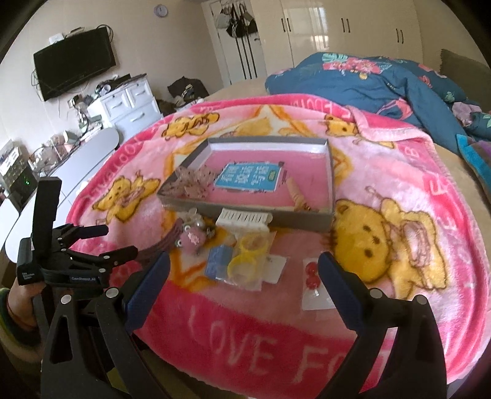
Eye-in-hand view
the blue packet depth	22.3 cm.
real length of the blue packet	4.7 cm.
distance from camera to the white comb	25.5 cm.
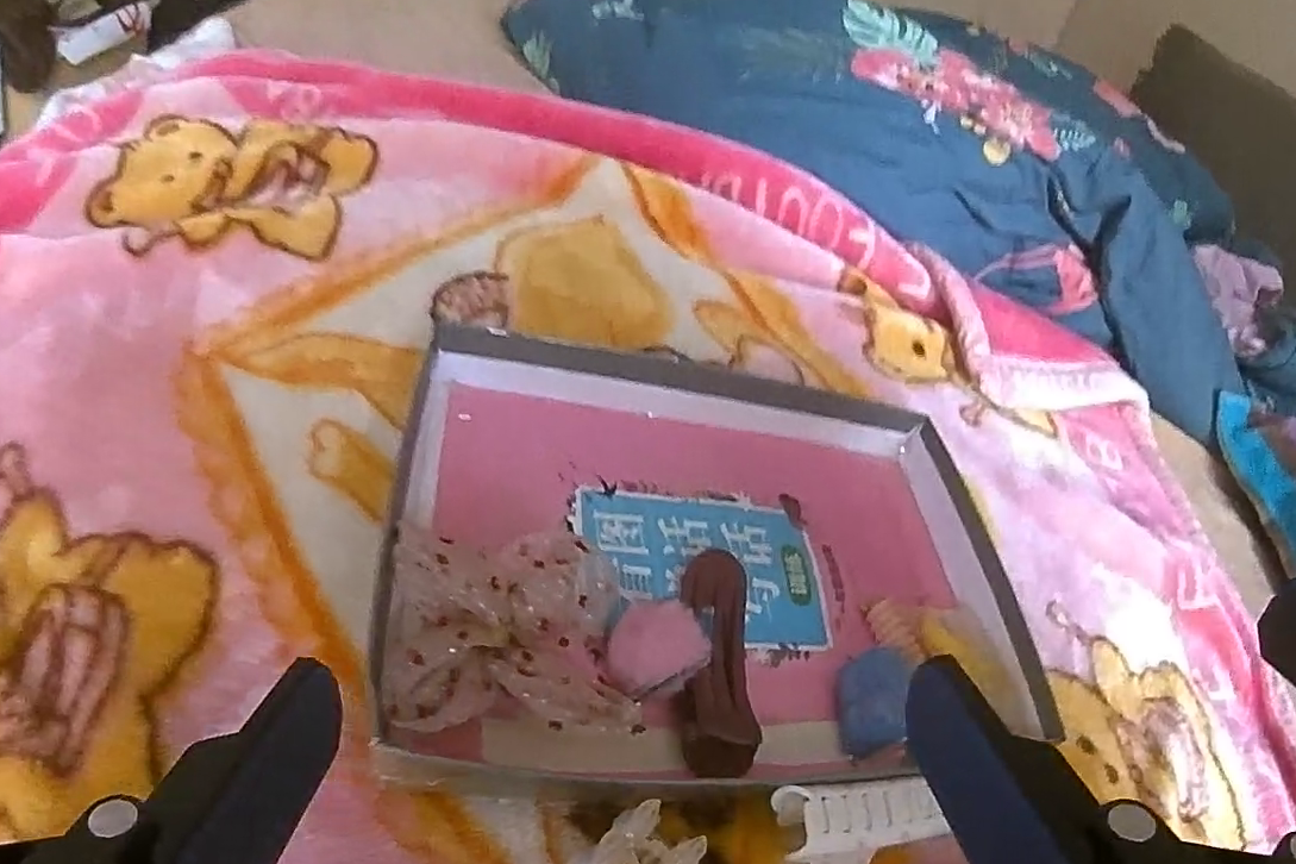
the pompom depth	27.6 cm.
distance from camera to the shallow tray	26.6 cm.
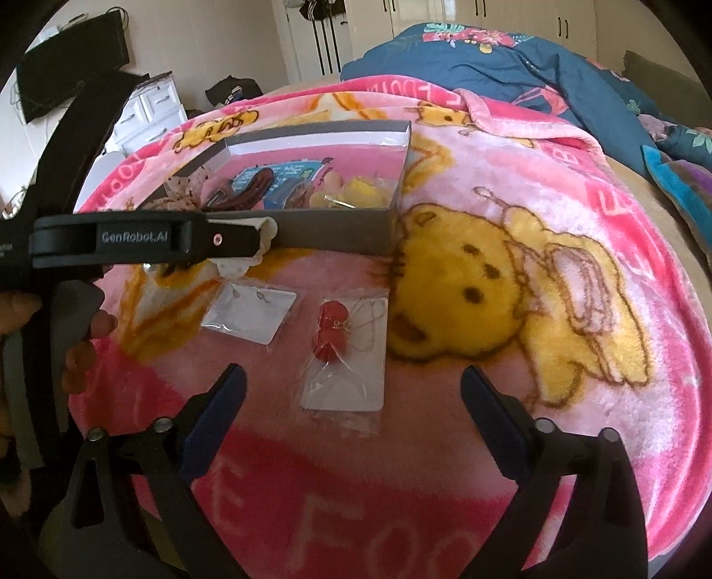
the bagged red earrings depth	13.8 cm.
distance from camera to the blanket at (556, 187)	22.8 cm.
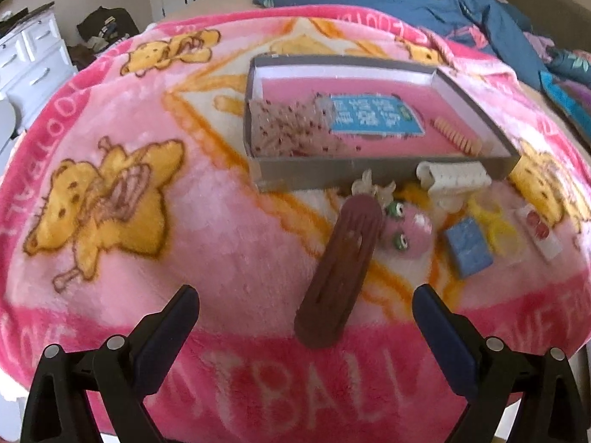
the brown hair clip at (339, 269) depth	17.4 cm.
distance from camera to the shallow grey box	20.9 cm.
